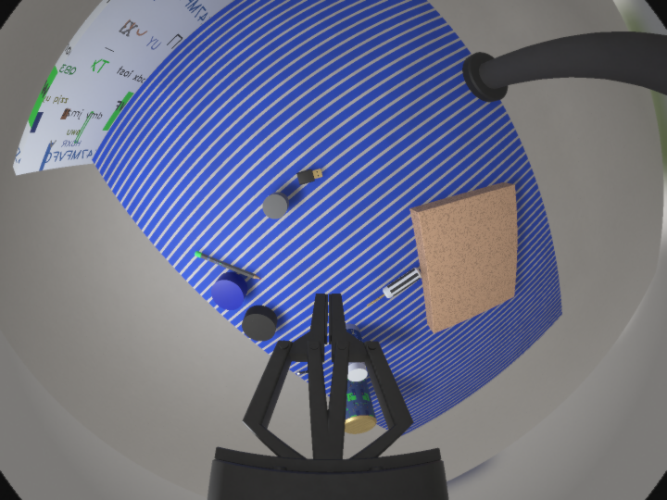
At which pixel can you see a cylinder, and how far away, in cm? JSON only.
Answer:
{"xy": [275, 205], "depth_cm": 31.7}

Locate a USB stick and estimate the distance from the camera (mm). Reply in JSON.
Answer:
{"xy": [308, 176], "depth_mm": 328}

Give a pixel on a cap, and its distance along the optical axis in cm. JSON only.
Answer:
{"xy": [259, 323], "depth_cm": 37.9}

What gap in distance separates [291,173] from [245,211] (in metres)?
0.086

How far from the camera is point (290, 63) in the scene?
0.279 m

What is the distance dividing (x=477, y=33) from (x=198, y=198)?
136.6 cm

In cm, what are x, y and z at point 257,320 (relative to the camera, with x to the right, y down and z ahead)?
(-12.3, 11.4, 37.7)

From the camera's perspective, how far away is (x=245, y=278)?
38.0cm

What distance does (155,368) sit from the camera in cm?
118.4

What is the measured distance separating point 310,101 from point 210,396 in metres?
1.700

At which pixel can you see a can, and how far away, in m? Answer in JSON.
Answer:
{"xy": [358, 408], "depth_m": 0.369}

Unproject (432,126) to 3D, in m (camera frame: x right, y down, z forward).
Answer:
(0.150, -0.188, 0.325)

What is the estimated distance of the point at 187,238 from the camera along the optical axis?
349mm

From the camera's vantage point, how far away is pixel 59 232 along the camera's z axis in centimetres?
83.2

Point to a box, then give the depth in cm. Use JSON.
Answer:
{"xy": [467, 253], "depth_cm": 36.4}

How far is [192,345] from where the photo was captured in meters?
1.133

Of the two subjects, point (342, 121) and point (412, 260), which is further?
point (412, 260)

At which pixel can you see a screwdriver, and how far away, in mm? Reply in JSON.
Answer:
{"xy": [400, 284], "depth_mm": 385}

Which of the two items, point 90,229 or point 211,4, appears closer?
point 211,4

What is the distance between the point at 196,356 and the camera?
1159 millimetres

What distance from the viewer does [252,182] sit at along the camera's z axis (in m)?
0.333

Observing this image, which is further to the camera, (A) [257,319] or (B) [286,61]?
(A) [257,319]

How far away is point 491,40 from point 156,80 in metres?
1.388
